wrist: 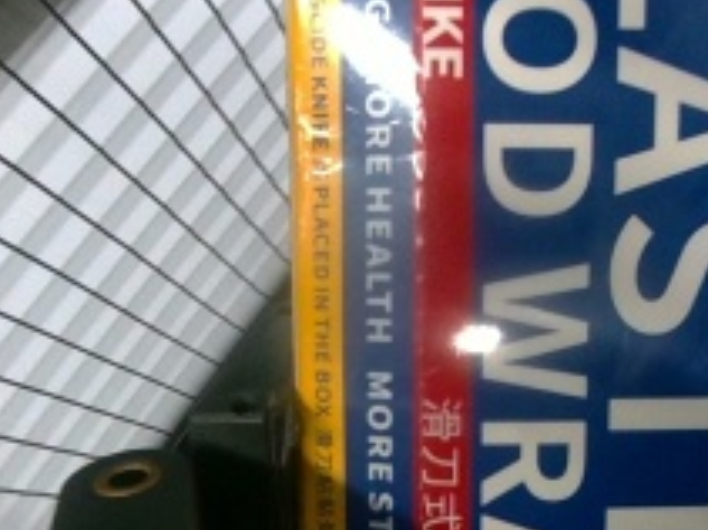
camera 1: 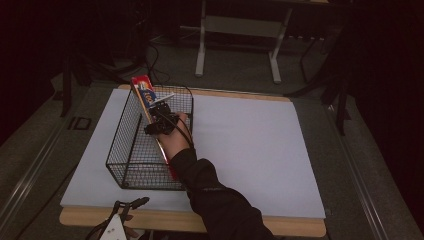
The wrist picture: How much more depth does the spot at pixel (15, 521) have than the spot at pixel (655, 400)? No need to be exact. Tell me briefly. Estimated 18 cm.
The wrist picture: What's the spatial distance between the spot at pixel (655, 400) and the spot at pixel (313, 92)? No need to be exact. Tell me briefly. About 4 cm, straight-line.
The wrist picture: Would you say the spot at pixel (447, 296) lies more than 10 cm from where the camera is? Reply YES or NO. NO.
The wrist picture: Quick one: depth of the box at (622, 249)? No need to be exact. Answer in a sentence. It's roughly 6 cm from the lens.
